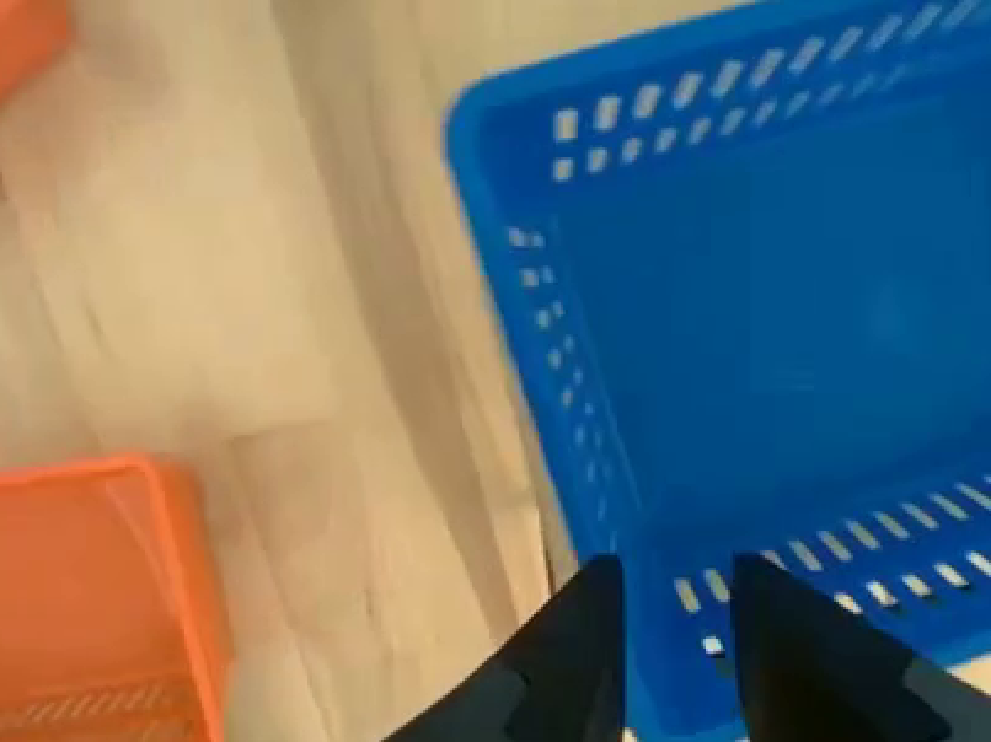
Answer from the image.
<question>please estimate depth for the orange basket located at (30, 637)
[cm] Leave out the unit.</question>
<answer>32.0</answer>
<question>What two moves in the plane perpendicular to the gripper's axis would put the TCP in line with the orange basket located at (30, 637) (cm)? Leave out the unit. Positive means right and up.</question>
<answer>-24.7, -12.9</answer>
